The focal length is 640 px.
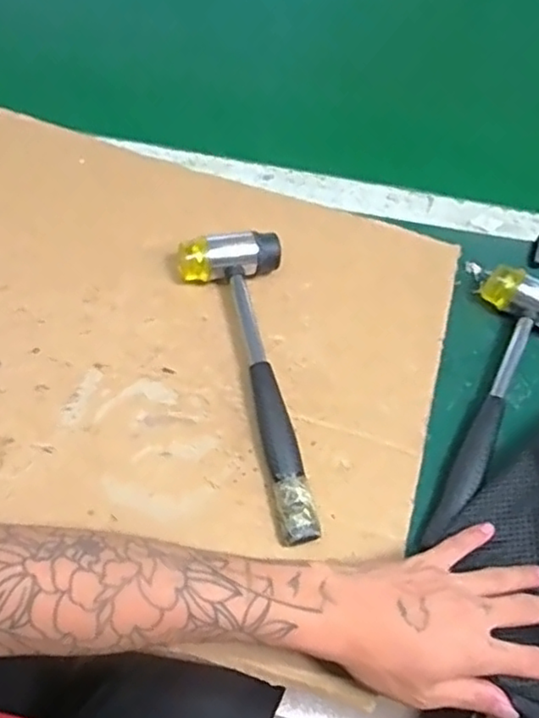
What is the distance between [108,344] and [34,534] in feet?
0.658

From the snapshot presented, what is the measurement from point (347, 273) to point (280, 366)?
0.111 metres

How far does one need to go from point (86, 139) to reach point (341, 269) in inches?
10.42

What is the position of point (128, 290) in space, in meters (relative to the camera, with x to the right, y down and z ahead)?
(-0.116, -0.053, 0.515)

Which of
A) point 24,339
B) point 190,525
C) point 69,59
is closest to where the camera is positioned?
point 190,525

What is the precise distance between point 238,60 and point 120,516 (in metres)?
0.892

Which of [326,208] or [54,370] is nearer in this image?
[54,370]

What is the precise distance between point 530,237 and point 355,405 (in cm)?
25.1

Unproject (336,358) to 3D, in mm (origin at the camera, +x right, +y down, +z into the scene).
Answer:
(50, 3, 517)

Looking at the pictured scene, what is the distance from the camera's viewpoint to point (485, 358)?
54.8 cm

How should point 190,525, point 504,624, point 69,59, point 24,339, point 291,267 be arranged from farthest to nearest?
1. point 69,59
2. point 291,267
3. point 24,339
4. point 190,525
5. point 504,624

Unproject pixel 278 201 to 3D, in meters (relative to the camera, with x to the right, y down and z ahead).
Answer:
(0.004, -0.134, 0.581)

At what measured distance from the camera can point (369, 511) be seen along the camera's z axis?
0.455 m

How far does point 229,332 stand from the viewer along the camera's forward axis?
515 millimetres

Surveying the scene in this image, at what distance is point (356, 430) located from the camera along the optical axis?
0.486 metres

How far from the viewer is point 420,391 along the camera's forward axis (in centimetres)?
51.5

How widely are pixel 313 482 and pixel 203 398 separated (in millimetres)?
103

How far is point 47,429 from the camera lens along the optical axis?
44.5 cm

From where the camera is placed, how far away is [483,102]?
1.151m

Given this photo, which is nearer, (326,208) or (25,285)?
(25,285)

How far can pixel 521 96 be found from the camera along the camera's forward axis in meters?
1.145

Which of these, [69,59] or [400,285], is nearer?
[400,285]

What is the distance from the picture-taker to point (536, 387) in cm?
54.0
